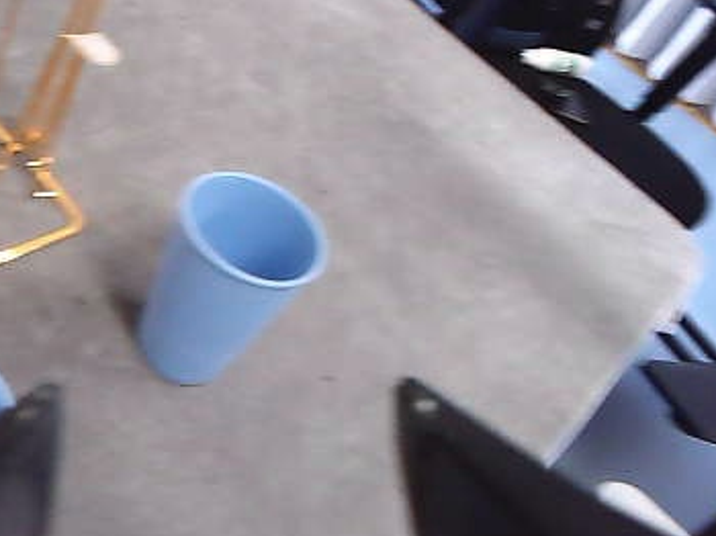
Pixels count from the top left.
gripper aperture needed for the blue cup at (x=246, y=244) (millimetres)? 72 mm
In the real world, how long is the blue cup at (x=246, y=244) (millimetres)? 123 mm
How much distance separates the camera from the blue cup at (x=246, y=244) (millimetres)? 529 mm
